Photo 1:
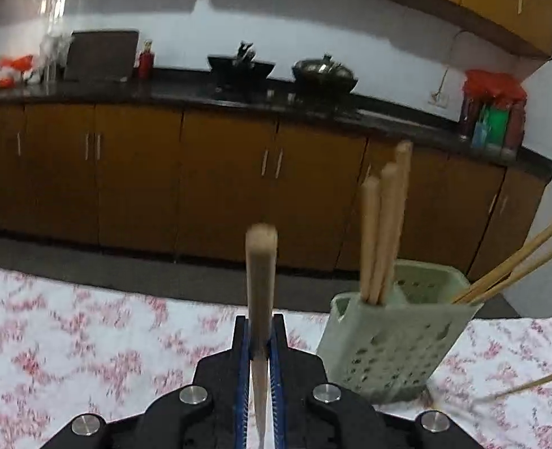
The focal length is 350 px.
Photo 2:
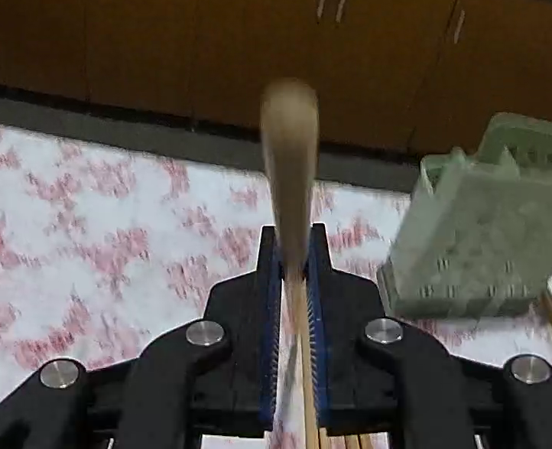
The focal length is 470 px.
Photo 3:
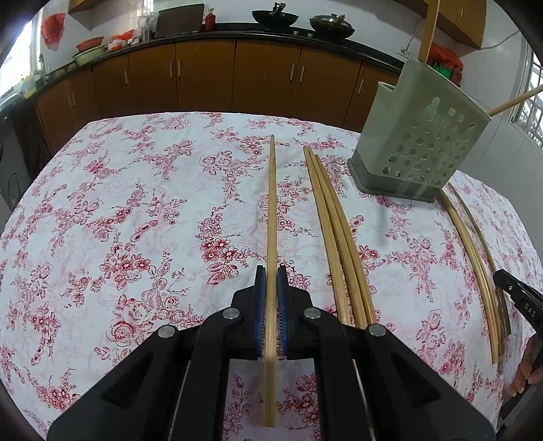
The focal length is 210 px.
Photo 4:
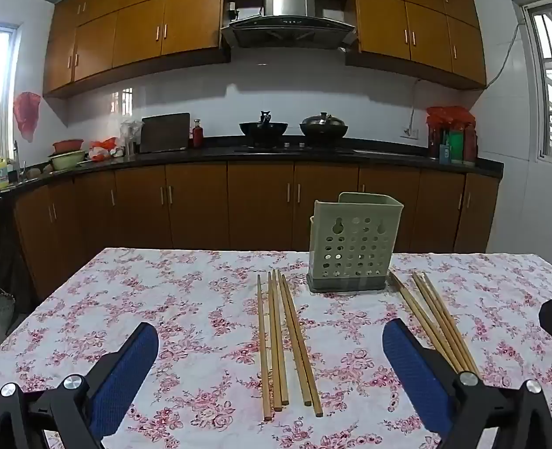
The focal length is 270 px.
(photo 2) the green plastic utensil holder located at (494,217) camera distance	0.26 meters
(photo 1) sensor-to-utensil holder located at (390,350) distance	0.28 meters
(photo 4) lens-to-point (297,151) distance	1.50 meters
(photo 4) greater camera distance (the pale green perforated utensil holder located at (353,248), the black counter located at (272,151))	The black counter
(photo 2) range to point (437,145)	1.56 meters
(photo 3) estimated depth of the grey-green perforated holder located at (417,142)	0.15 meters
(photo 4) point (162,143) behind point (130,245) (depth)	0.28 meters
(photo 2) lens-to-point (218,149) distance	1.54 meters
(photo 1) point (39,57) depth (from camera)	1.48 meters
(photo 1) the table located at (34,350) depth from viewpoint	0.29 meters
